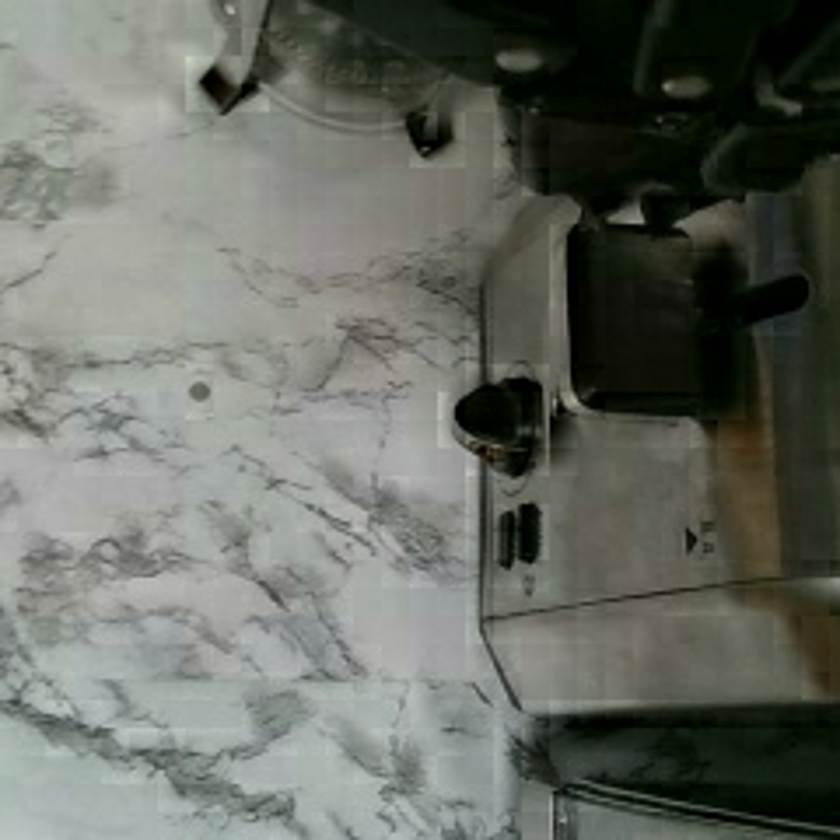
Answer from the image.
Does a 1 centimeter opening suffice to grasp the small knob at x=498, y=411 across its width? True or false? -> false
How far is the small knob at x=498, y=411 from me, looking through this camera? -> around 29.9 centimeters
